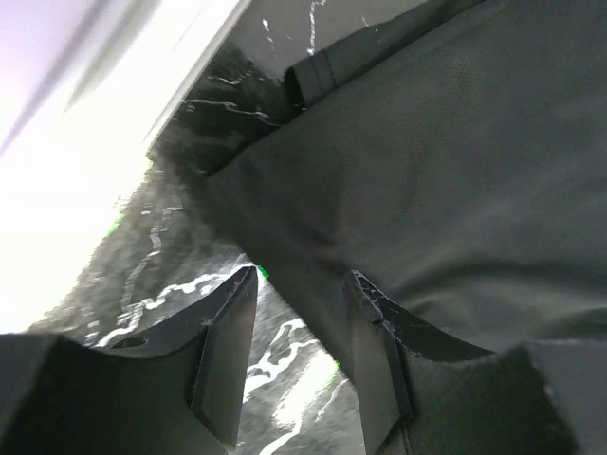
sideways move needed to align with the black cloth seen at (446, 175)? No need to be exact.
Right: 3 inches.
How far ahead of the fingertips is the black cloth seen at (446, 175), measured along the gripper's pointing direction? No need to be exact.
~3 inches.
